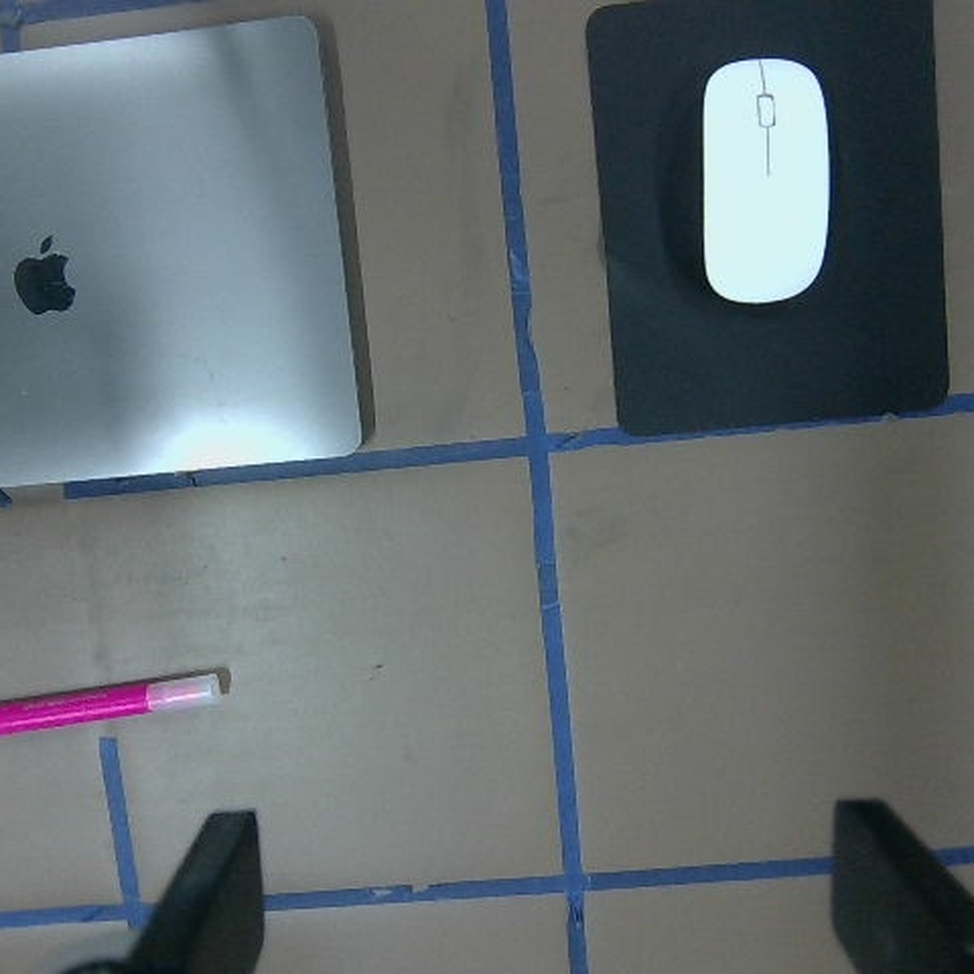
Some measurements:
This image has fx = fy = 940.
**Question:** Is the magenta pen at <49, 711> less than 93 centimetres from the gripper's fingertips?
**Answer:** yes

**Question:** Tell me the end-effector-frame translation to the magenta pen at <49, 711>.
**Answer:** 24.0 centimetres to the left, 10.2 centimetres down, 33.9 centimetres forward

